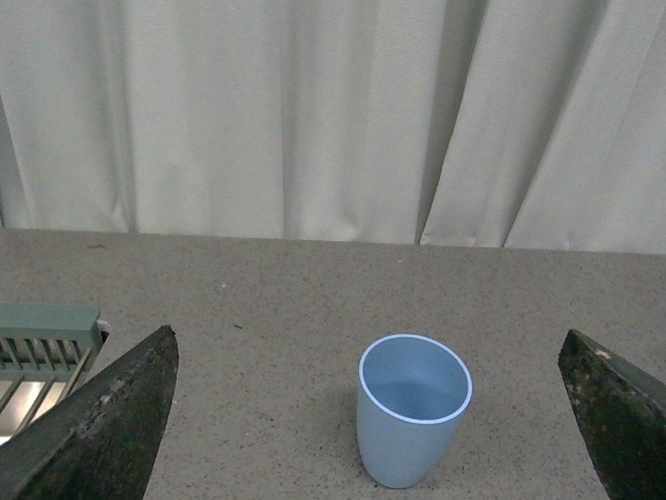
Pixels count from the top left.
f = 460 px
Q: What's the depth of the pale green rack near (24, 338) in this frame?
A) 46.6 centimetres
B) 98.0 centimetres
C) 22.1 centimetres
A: A)
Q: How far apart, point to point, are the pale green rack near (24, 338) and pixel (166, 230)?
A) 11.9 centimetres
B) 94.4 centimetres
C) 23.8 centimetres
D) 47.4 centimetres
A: C)
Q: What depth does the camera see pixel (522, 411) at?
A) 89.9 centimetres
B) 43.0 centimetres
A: B)
